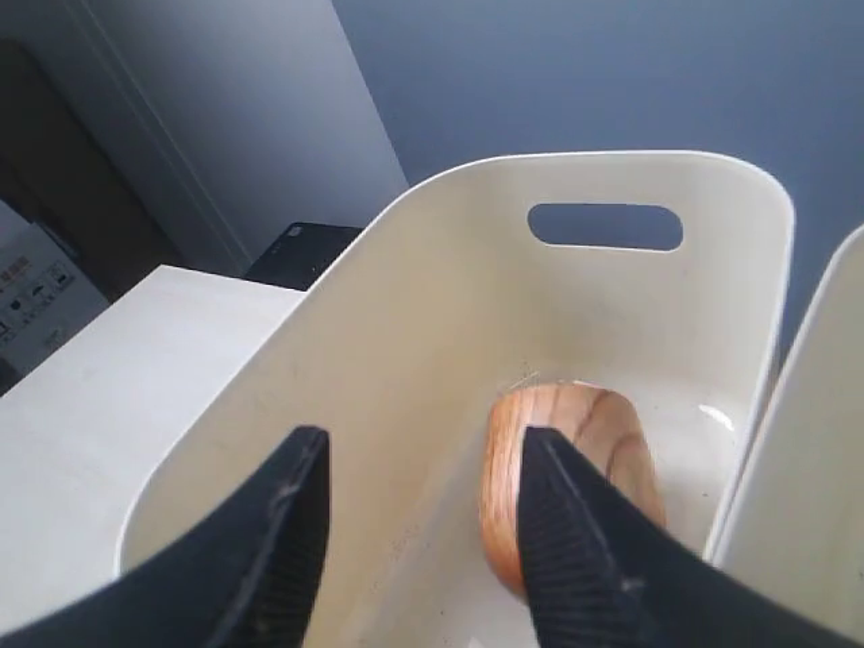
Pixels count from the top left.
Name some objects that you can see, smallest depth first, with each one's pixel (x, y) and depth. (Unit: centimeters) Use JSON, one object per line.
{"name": "white plastic bin", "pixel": [794, 531], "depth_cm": 19.6}
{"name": "white plastic bin", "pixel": [402, 350], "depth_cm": 33.7}

